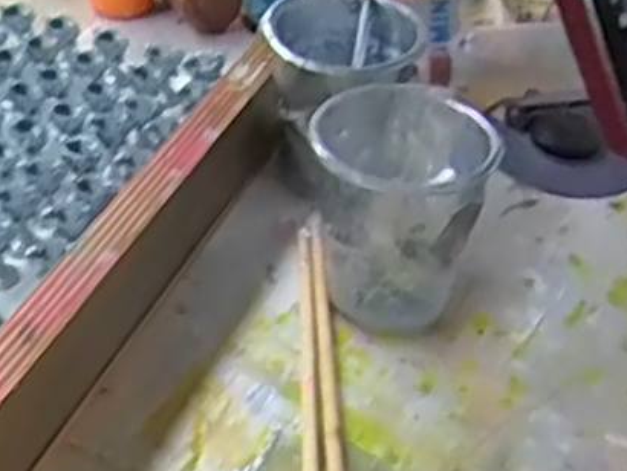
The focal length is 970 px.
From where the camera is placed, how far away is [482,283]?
0.40 metres

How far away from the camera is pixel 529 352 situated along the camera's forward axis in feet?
1.22

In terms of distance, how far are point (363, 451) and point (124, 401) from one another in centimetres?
8.5

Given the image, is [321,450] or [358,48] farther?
[358,48]

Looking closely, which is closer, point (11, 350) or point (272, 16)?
point (11, 350)

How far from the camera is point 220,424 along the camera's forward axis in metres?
0.34

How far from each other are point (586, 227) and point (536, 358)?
8.7 centimetres

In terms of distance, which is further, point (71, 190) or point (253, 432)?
point (71, 190)

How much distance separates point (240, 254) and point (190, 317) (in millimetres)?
40

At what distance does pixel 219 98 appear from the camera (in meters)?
0.41

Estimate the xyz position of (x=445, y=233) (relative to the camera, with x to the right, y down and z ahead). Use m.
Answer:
(0.046, -0.001, 0.338)

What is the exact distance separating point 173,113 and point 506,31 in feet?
0.60

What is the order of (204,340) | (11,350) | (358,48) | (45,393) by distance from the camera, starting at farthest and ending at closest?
(358,48) > (204,340) > (45,393) > (11,350)

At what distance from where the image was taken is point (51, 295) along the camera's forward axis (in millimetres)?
317

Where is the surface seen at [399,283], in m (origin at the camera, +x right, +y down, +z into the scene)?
(0.031, 0.017, 0.347)

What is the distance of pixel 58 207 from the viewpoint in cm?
37.1

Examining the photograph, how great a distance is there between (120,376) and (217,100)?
125 millimetres

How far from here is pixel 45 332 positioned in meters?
0.30

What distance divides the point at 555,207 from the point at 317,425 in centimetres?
16.8

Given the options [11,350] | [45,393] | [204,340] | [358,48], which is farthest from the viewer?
[358,48]

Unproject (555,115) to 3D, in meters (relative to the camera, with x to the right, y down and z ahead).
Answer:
(0.118, -0.058, 0.472)

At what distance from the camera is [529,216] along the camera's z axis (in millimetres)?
436

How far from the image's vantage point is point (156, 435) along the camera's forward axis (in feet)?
1.11
